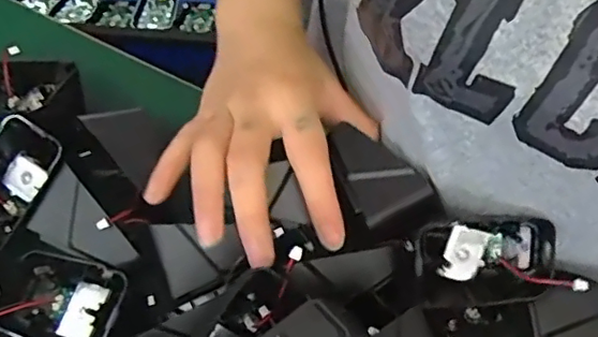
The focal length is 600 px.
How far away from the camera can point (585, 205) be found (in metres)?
0.266

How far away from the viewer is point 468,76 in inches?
8.86

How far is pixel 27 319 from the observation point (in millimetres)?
306

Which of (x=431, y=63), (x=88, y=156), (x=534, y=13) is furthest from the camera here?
(x=88, y=156)

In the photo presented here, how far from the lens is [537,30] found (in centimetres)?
20.1

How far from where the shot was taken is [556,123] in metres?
0.224

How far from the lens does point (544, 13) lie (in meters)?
0.196

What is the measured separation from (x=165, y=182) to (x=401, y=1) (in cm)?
15.2

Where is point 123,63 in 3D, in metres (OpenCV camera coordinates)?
(-0.114, -0.068, 0.393)

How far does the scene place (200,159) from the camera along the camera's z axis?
295 millimetres

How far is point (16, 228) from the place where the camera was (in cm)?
31.5

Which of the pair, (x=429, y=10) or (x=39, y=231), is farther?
(x=39, y=231)

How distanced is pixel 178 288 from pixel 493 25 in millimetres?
193

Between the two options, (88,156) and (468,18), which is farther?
(88,156)

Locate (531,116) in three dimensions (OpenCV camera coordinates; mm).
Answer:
(87, -20, 228)

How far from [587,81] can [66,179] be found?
241mm

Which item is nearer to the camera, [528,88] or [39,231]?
[528,88]

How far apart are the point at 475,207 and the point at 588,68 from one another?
0.402ft

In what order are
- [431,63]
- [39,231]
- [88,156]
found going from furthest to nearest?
[88,156] → [39,231] → [431,63]

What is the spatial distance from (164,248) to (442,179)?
0.473ft

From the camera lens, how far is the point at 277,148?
1.056 ft

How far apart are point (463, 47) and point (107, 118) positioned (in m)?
0.201

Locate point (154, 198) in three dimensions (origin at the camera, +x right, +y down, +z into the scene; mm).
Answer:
(-73, 15, 305)
